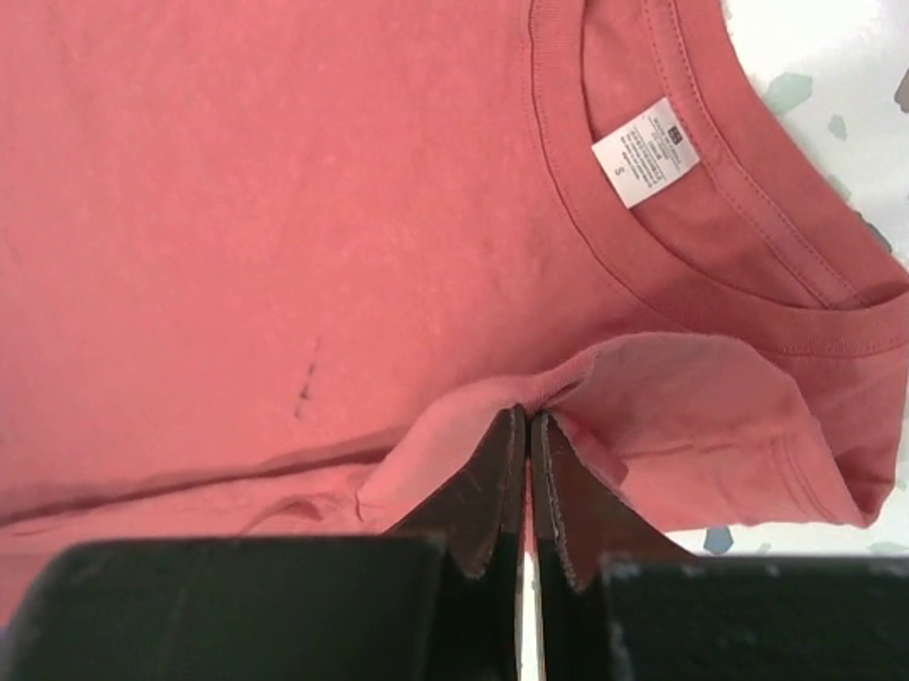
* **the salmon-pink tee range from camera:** 11.8 inches
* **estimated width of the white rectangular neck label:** 1.2 inches
